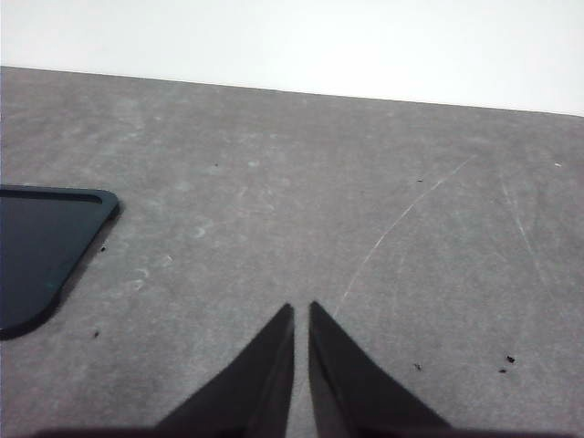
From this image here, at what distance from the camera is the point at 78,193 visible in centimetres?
36.5

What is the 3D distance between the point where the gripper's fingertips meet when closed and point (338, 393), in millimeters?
48

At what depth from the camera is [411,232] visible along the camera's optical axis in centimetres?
37.7

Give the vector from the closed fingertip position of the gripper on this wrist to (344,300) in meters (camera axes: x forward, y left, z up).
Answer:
(0.173, -0.032, -0.030)

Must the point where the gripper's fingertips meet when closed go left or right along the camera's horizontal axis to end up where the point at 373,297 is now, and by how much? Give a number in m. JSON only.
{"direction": "right", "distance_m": 0.053}

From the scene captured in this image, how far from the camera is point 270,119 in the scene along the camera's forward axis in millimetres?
587

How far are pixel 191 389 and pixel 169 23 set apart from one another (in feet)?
1.938

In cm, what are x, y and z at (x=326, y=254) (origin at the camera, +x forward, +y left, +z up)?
(33.9, -2.2, -3.0)

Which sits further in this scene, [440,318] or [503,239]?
[503,239]

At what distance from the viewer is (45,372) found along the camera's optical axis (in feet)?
0.749

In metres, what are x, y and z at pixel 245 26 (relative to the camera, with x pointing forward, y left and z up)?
(0.645, 0.083, 0.299)

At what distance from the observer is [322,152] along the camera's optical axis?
0.506 meters

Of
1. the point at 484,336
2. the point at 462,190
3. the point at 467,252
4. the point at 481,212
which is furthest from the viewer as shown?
the point at 462,190

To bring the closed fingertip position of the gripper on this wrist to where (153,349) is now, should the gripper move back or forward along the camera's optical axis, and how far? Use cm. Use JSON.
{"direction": "forward", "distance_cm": 12.4}

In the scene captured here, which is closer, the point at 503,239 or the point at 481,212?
the point at 503,239

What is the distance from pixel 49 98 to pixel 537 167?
659 mm

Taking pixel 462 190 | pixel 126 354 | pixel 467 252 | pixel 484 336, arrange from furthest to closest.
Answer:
1. pixel 462 190
2. pixel 467 252
3. pixel 484 336
4. pixel 126 354

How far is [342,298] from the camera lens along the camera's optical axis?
0.975 ft

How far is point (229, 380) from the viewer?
0.080 meters

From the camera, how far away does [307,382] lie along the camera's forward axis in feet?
0.780

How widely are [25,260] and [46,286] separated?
4.0 centimetres

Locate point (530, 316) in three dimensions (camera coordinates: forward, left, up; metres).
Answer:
(0.300, -0.168, -0.071)

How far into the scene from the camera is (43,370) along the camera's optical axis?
0.230 metres

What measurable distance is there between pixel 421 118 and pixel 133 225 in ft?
1.554

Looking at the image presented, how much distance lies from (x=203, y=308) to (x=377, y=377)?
0.706 feet

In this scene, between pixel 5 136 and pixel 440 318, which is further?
pixel 5 136

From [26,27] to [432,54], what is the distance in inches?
25.44
